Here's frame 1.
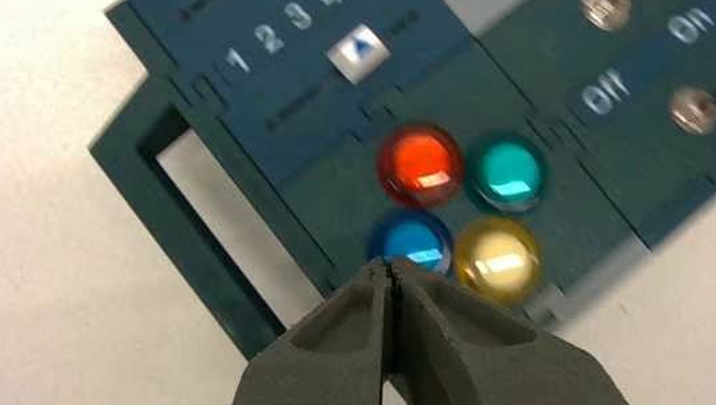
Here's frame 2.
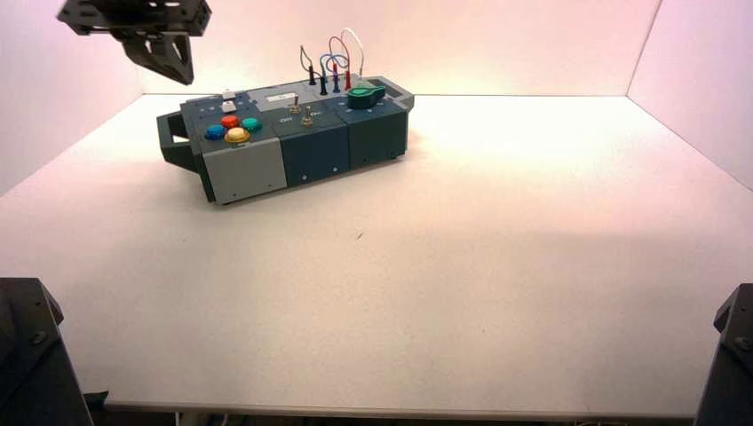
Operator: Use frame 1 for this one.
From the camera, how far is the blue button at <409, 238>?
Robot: 22.0 centimeters
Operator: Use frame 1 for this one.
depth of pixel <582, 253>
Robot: 22.9 centimeters
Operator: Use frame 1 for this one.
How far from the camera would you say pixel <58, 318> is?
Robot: 30.4 centimeters
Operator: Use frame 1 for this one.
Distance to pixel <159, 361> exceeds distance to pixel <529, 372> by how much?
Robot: 22.3 centimeters
